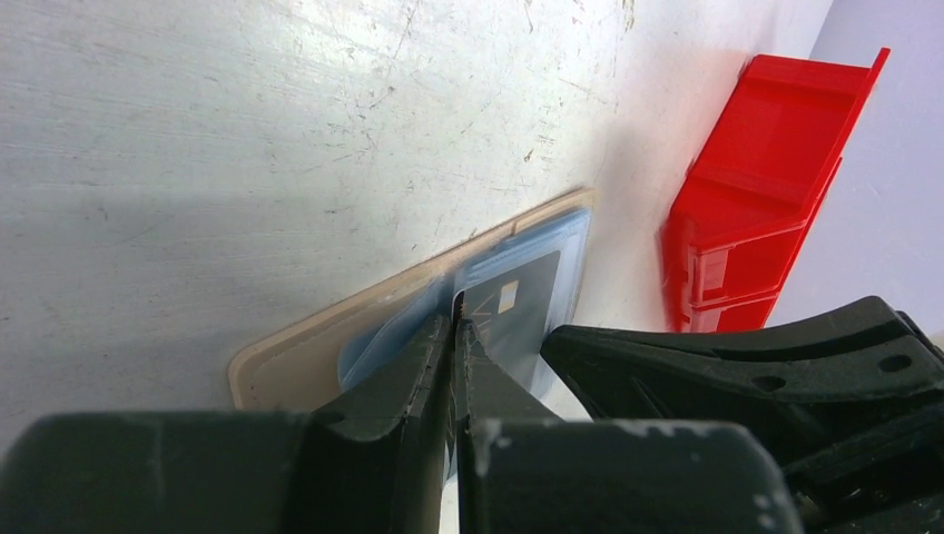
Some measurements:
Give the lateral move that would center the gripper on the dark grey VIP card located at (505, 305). 0.018 metres to the right
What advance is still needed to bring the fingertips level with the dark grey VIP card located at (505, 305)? about 0.022 metres
